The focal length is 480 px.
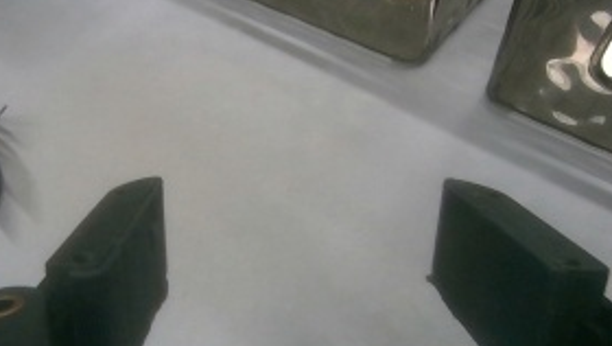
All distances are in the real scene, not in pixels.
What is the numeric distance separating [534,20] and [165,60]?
0.175 metres

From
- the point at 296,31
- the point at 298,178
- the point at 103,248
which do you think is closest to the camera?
the point at 103,248

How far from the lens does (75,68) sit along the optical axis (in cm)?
25.4

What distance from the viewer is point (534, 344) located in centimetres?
7.4

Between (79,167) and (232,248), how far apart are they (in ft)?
0.286

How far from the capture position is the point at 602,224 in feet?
0.598

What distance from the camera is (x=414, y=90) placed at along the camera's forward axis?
22.8 centimetres

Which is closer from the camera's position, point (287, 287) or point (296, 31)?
point (287, 287)

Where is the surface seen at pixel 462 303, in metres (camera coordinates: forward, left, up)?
(0.094, -0.030, -0.025)

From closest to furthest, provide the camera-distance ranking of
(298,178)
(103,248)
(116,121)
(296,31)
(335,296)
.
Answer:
(103,248) → (335,296) → (298,178) → (116,121) → (296,31)

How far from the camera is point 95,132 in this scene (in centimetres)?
22.4

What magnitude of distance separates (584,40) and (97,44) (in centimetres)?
23.7

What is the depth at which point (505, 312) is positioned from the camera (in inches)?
3.18

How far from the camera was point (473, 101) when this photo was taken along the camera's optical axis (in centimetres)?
22.1

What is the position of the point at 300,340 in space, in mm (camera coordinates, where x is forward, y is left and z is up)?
(161, 2, -57)

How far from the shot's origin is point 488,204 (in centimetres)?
9.0

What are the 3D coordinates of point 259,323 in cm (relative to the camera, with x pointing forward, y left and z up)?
(16.5, 1.7, -5.2)

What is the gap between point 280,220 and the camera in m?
0.190

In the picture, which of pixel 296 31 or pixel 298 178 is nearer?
pixel 298 178

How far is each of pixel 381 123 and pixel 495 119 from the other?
0.048 metres

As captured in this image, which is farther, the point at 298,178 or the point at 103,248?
the point at 298,178

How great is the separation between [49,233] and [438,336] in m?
0.157

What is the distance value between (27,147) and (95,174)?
0.144 ft
